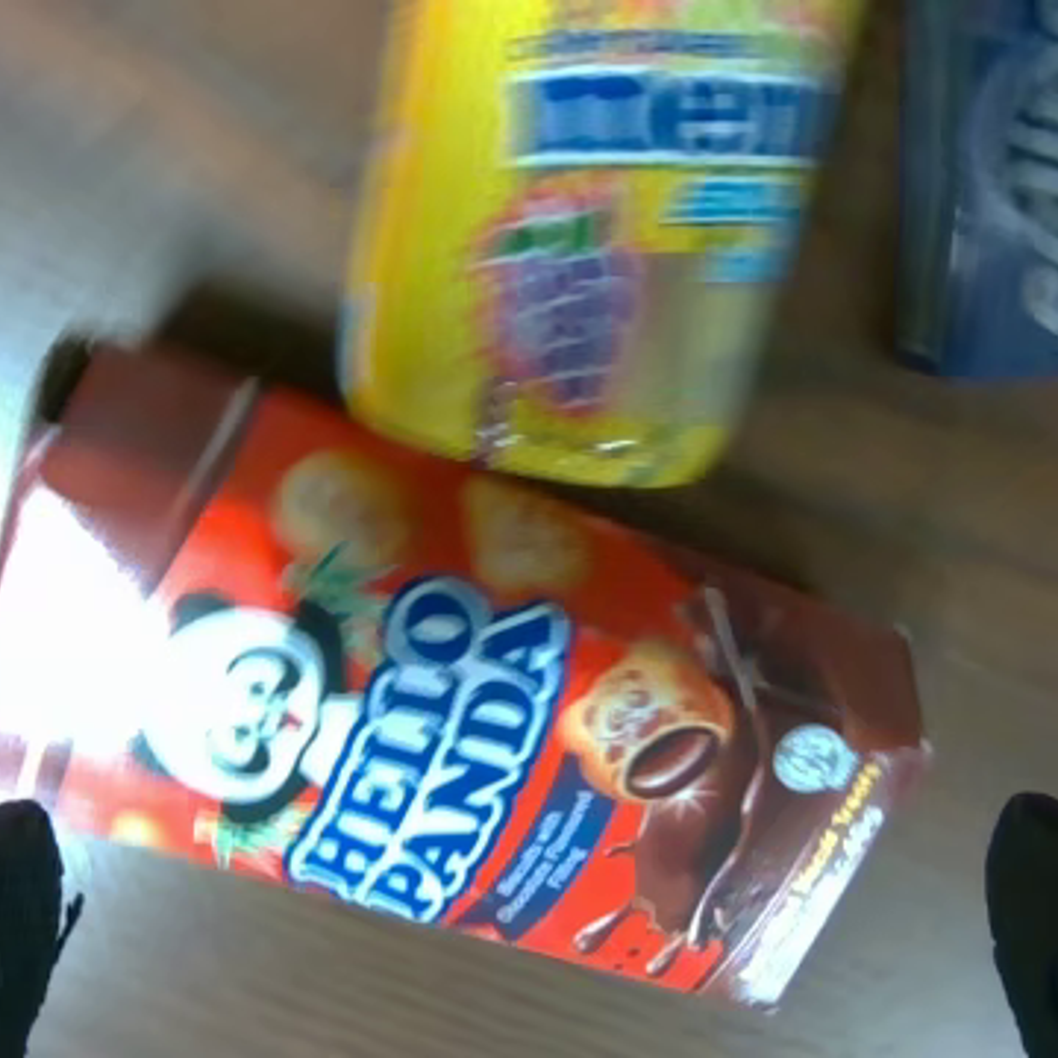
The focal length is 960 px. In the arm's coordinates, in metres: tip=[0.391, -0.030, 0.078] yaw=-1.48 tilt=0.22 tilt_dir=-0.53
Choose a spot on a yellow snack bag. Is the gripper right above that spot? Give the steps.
Yellow snack bag: at (606, 127)
Where the gripper would land: (469, 689)
Error right in the picture ≈ 0.016 m
Error up in the picture ≈ 0.075 m
Picture right, in the arm's axes = (cos(yaw), sin(yaw)) = (cos(-1.48), sin(-1.48)) = (0.091, -0.996)
Picture up, in the arm's axes = (-sin(yaw), cos(yaw)) = (0.996, 0.091)
Move = error right × picture right + error up × picture up = 0.016 × (0.091, -0.996) + 0.075 × (0.996, 0.091) = (0.076, -0.009) m
Target = tip + move = (0.391, -0.030) + (0.076, -0.009) = (0.467, -0.039) m
Length of the move = √(0.076² + (-0.009)²) = 0.077 m
Lined up (within 0.02 m)? 0.077 ≥ 0.02, so no
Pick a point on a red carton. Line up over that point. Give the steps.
Red carton: at (351, 677)
Where the gripper would land: (469, 689)
Error right in the picture ≈ -0.017 m
Error up in the picture ≈ 0.004 m
Picture right, in the arm's axes = (cos(yaw), sin(yaw)) = (cos(-1.48), sin(-1.48)) = (0.091, -0.996)
Picture up, in the arm's axes = (-sin(yaw), cos(yaw)) = (0.996, 0.091)
Move = error right × picture right + error up × picture up = -0.017 × (0.091, -0.996) + 0.004 × (0.996, 0.091) = (0.002, 0.017) m
Target = tip + move = (0.391, -0.030) + (0.002, 0.017) = (0.393, -0.013) m
Length of the move = √(0.002² + 0.017²) = 0.017 m
Lined up to begin with (within 0.02 m)? 0.017 < 0.02, so yes
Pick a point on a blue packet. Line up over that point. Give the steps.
Blue packet: at (1050, 92)
Where the gripper would land: (469, 689)
Error right in the picture ≈ 0.090 m
Error up in the picture ≈ 0.085 m
Picture right, in the arm's axes = (cos(yaw), sin(yaw)) = (cos(-1.48), sin(-1.48)) = (0.091, -0.996)
Picture up, in the arm's axes = (-sin(yaw), cos(yaw)) = (0.996, 0.091)
Move = error right × picture right + error up × picture up = 0.090 × (0.091, -0.996) + 0.085 × (0.996, 0.091) = (0.093, -0.082) m
Target = tip + move = (0.391, -0.030) + (0.093, -0.082) = (0.484, -0.112) m
Length of the move = √(0.093² + (-0.082)²) = 0.124 m
Lined up to begin with (within 0.02 m)? 0.124 ≥ 0.02, so no
